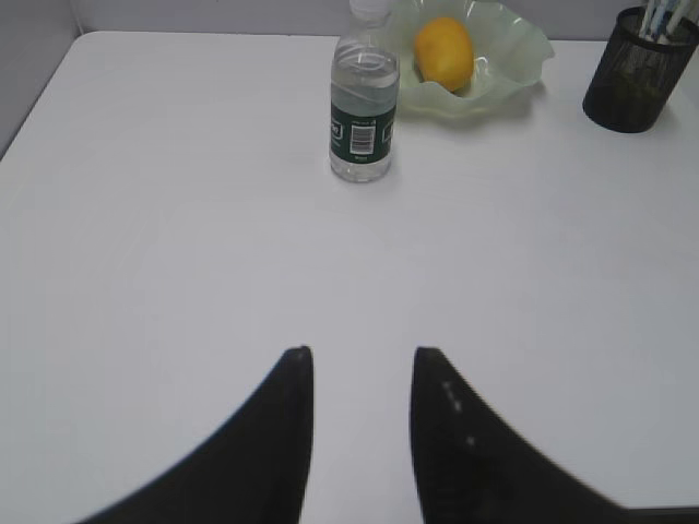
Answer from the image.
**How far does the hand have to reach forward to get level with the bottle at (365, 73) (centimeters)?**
35.2 cm

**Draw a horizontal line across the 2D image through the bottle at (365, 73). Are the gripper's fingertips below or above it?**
below

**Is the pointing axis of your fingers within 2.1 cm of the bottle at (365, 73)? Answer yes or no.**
no

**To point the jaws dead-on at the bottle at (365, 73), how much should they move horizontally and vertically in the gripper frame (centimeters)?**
right by 0.8 cm; up by 4.3 cm

